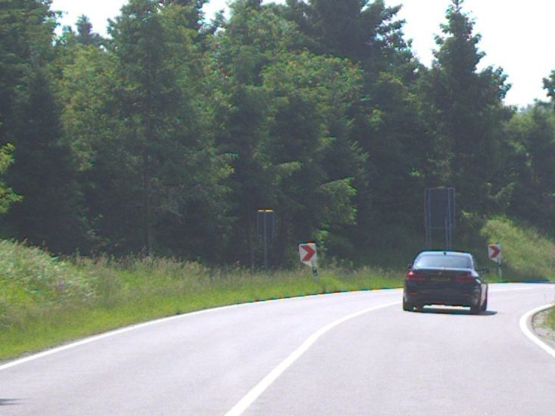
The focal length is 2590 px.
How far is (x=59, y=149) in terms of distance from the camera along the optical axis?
2870 inches

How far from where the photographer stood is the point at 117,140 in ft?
259

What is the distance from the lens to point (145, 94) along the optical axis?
264ft

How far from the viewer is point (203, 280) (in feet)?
198

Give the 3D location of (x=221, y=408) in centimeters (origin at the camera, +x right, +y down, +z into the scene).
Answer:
(-48, 172, 2239)

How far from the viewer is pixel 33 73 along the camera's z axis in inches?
2969

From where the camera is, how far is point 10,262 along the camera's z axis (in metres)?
50.4

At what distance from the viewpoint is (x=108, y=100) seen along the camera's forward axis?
3085 inches

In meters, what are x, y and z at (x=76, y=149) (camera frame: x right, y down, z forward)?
(-5.64, -1.62, 73.37)

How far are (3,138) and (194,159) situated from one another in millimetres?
16372

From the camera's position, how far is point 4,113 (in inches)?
2472

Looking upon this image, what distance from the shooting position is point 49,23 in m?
79.8

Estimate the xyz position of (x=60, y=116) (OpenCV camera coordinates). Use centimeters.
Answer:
(-606, -255, 7309)
